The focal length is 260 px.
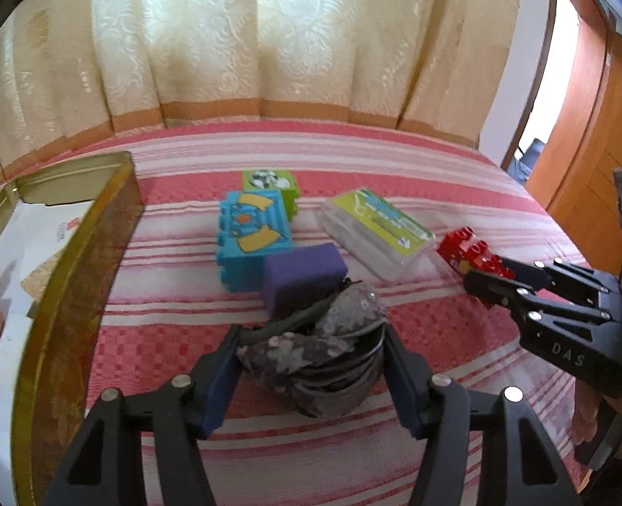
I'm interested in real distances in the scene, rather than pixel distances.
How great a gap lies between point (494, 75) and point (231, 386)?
2.211 ft

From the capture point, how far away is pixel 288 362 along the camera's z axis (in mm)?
87

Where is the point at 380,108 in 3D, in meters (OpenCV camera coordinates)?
(0.126, -0.268, 0.415)

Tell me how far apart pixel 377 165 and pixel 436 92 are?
27.3 centimetres

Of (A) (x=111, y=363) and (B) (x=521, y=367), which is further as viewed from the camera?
(B) (x=521, y=367)

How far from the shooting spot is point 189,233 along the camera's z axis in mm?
182

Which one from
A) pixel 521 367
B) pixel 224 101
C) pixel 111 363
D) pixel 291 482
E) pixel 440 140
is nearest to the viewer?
pixel 291 482

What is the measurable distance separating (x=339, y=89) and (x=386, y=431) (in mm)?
452

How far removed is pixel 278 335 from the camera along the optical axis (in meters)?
0.097

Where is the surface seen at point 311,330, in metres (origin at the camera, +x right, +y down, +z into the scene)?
(0.000, 0.031, 0.102)

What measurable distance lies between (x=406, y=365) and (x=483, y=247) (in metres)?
0.136

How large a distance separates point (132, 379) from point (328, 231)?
167 millimetres

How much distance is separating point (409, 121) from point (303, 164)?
1.009ft

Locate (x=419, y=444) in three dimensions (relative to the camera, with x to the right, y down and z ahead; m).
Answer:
(0.057, 0.099, 0.100)

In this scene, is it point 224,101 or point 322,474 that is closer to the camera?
point 322,474

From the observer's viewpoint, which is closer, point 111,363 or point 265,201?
point 111,363

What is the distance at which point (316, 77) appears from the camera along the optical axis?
1.145 ft

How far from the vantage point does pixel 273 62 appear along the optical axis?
31.9 centimetres

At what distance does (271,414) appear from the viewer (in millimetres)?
106

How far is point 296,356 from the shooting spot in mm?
88

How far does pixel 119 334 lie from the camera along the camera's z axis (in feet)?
0.384

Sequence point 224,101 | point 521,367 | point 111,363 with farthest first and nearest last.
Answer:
point 224,101, point 521,367, point 111,363

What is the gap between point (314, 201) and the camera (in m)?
0.231
